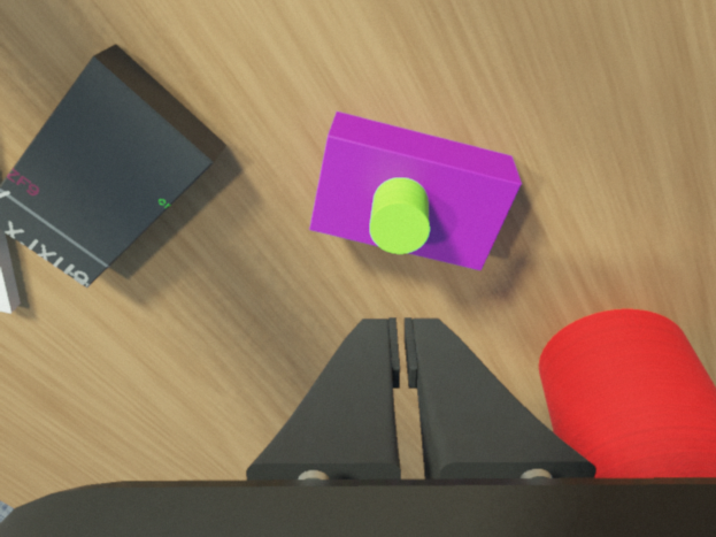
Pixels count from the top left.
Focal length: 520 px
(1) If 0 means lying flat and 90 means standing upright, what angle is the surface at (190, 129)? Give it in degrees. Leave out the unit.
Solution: 90
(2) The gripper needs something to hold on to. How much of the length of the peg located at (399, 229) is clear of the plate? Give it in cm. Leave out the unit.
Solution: 1.9
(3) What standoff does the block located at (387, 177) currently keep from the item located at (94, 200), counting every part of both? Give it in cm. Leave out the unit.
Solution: 4.3
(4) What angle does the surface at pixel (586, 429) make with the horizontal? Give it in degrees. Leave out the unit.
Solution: 90
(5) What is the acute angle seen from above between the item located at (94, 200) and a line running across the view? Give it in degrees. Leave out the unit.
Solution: 43
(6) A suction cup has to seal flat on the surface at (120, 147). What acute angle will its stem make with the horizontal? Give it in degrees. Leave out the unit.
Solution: 90
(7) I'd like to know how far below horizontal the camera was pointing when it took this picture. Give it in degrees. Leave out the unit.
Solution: 53
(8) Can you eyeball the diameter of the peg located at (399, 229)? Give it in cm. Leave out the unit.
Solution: 2.1
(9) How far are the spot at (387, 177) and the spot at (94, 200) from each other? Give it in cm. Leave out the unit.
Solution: 12.6
